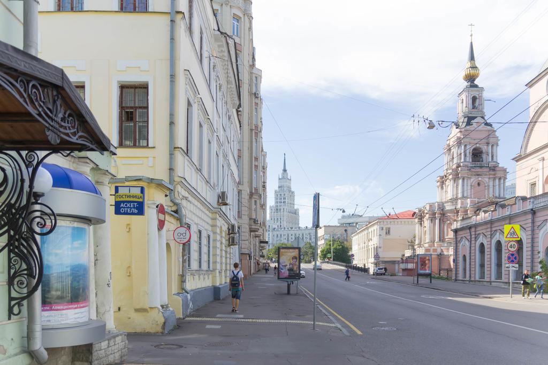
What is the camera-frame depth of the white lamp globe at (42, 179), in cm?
664.5
